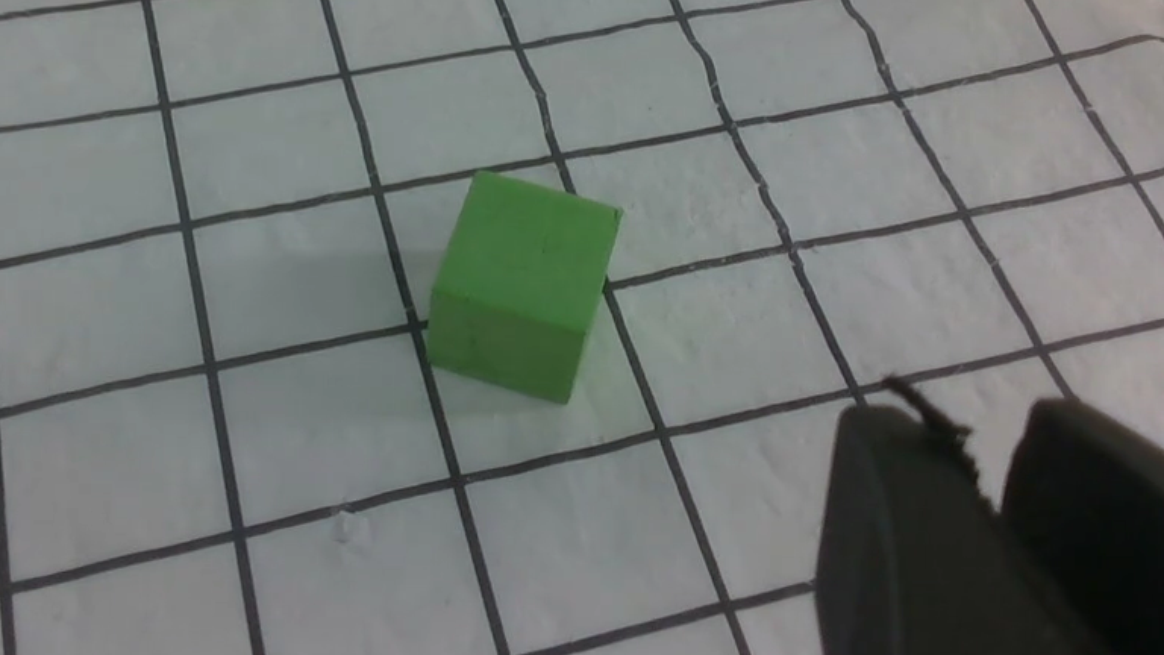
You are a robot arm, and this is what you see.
**Edge to edge, how wide is the green cube at (522, 278), in metres? A rough figure will do. Answer in JSON.**
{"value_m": 0.03}

**Work out how far the green cube at (522, 278) is from the camera's viewpoint. (Unit: metres) A rough figure will do. Answer in JSON.**
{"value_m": 0.29}

